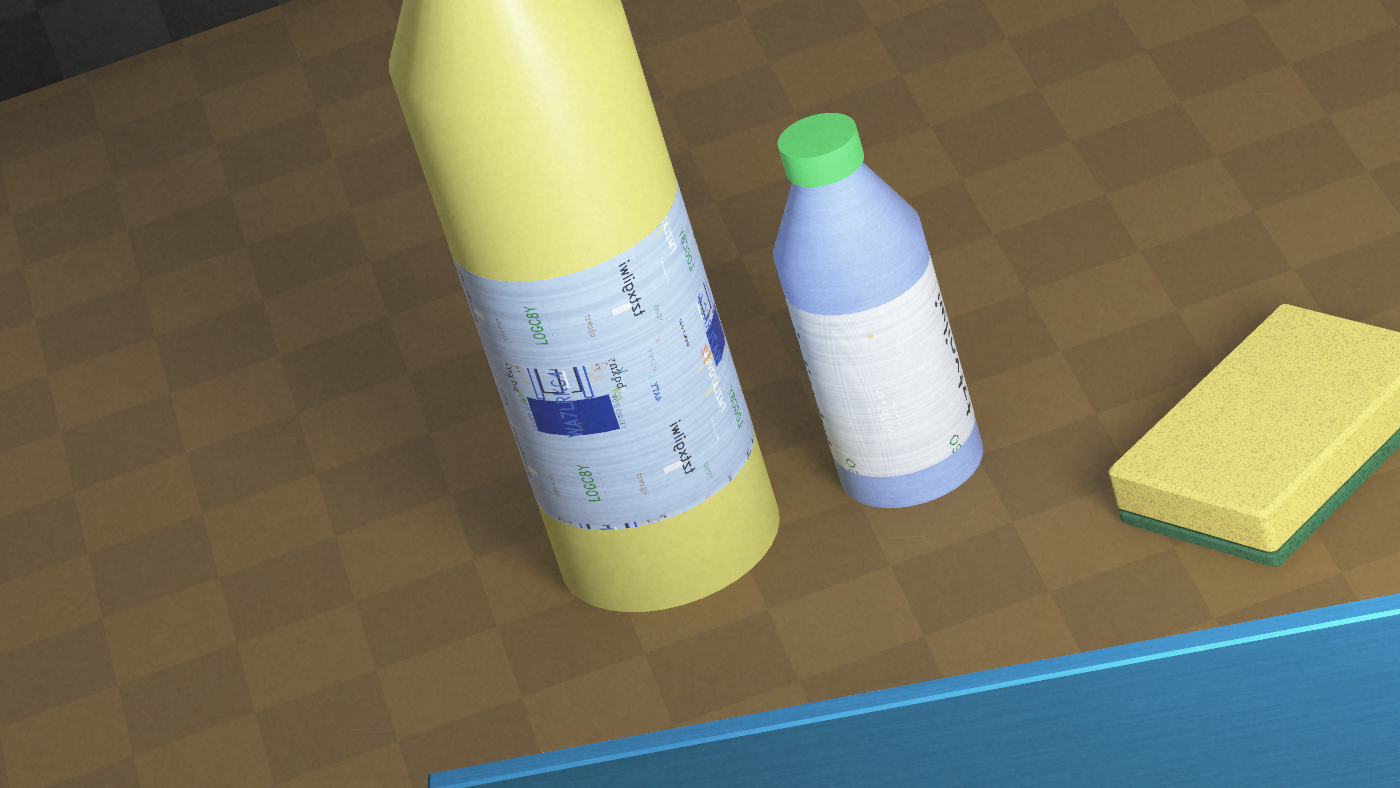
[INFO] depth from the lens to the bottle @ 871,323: 1.84 metres
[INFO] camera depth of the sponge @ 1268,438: 1.82 metres
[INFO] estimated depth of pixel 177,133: 2.28 metres
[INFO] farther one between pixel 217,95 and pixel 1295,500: Pixel 217,95
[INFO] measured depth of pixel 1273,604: 1.78 metres
